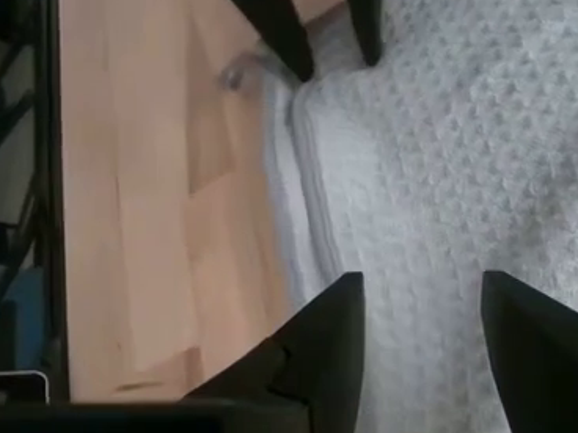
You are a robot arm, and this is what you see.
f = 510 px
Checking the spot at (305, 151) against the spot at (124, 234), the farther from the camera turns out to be the spot at (124, 234).
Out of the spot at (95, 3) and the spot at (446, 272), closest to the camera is the spot at (446, 272).
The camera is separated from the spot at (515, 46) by 15.8 centimeters.
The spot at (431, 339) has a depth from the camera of 15.7 centimeters.
